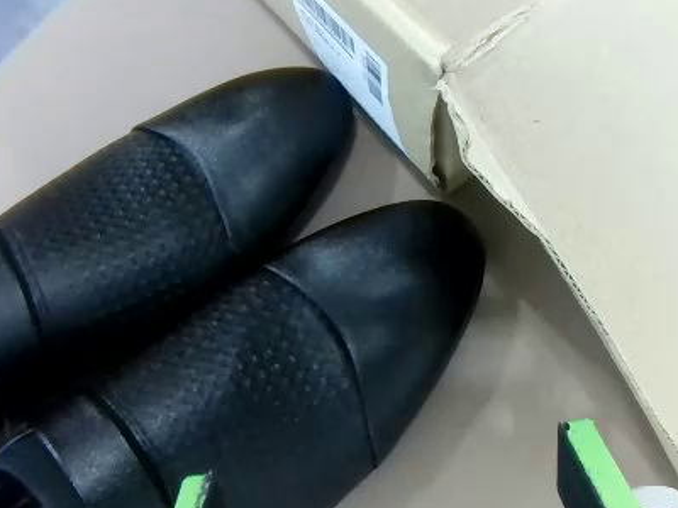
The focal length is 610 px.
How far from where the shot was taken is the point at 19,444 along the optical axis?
0.558 feet

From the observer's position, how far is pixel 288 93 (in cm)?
23.8

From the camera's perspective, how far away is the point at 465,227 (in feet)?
0.749

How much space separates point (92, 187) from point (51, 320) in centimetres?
5.5

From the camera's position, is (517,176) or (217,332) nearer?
(517,176)

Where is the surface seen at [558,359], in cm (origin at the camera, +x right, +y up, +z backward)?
(8.8, -4.2, -23.2)

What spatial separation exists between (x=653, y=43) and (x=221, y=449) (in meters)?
0.179

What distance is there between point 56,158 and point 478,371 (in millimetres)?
226

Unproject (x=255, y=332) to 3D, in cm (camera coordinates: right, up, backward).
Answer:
(-2.9, -2.7, -20.7)

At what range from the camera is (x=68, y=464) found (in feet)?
0.536

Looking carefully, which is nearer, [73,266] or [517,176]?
[517,176]

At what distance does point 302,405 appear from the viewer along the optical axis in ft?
0.663

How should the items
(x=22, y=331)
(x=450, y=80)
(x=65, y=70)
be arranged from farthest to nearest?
1. (x=65, y=70)
2. (x=22, y=331)
3. (x=450, y=80)

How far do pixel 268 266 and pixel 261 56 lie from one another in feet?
0.360

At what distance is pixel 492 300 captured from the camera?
24.1 cm

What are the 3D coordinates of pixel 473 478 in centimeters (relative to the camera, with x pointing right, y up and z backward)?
(5.4, -9.0, -23.0)

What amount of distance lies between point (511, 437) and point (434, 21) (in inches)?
7.21

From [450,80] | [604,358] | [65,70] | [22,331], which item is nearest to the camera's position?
[450,80]

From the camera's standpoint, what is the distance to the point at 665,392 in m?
0.180

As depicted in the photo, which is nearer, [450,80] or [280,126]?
[450,80]

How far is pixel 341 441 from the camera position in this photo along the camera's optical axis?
208mm

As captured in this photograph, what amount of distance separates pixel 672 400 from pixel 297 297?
0.443 ft

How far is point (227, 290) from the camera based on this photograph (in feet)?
0.731
